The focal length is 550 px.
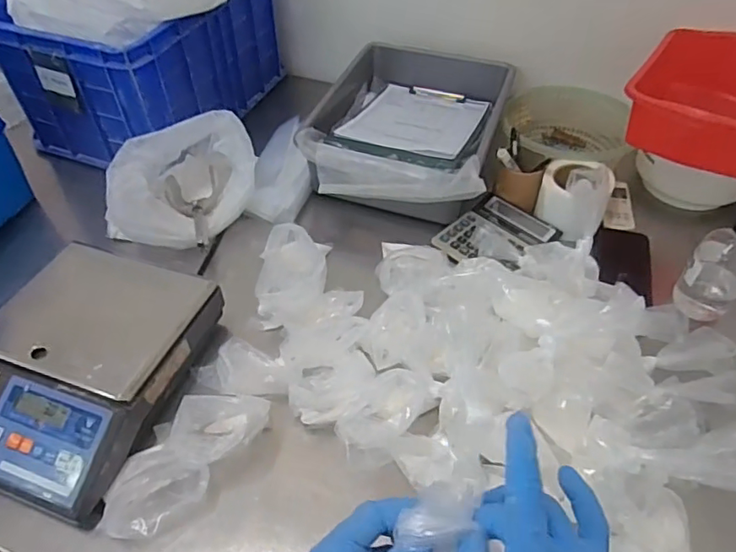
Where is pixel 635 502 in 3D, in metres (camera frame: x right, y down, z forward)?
(0.289, 0.245, 0.606)

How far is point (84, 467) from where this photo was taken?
0.60 metres

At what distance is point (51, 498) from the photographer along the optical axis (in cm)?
59.3

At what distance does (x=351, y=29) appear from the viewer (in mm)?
1208

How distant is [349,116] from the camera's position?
1084mm

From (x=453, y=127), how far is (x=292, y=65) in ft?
1.52

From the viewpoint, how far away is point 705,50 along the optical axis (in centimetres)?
93.5

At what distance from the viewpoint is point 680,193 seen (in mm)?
986

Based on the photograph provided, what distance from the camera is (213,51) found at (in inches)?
39.65

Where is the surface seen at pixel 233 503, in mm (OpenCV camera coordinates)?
(-156, 262, 635)

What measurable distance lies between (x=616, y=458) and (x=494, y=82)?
83.0 cm

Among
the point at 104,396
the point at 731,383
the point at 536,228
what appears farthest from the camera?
the point at 536,228

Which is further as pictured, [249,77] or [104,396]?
[249,77]

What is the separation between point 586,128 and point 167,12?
2.588ft

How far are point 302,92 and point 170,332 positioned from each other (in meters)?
0.76

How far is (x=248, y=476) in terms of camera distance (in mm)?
652

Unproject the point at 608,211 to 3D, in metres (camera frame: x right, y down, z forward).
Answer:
(0.410, -0.110, 0.951)

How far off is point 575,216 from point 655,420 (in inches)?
13.05

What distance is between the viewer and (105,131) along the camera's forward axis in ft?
3.19

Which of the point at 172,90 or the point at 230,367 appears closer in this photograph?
the point at 230,367

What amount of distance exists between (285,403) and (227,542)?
0.17 meters

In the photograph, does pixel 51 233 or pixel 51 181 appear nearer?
pixel 51 233

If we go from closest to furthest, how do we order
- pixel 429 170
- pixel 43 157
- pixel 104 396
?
1. pixel 104 396
2. pixel 429 170
3. pixel 43 157
